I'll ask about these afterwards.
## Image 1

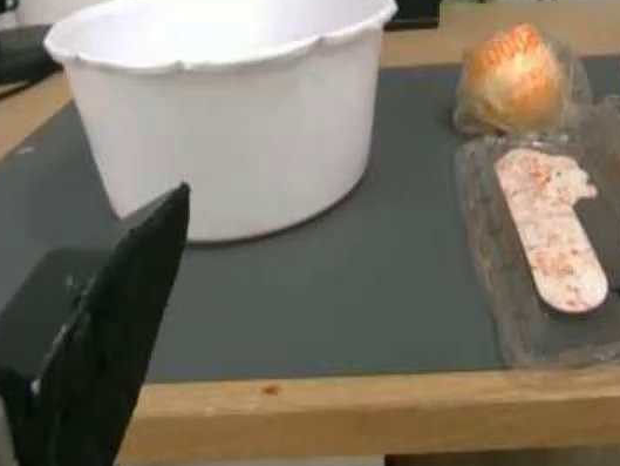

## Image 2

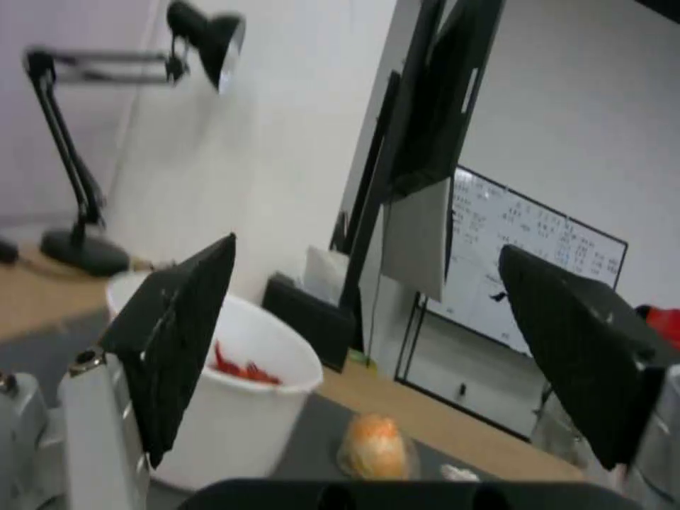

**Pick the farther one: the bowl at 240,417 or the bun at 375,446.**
The bun

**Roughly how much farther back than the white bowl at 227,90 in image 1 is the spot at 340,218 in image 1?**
6.2 centimetres

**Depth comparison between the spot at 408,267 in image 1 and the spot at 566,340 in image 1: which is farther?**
The spot at 408,267 in image 1

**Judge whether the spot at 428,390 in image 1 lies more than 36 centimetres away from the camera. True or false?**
False

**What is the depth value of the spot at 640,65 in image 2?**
298.2 centimetres

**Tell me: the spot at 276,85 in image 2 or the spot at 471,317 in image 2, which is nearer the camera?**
The spot at 276,85 in image 2

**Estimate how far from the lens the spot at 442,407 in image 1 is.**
25.1 centimetres

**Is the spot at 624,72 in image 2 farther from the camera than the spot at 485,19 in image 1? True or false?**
True

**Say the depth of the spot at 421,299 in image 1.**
29.9 centimetres

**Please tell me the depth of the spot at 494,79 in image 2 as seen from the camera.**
300.2 centimetres

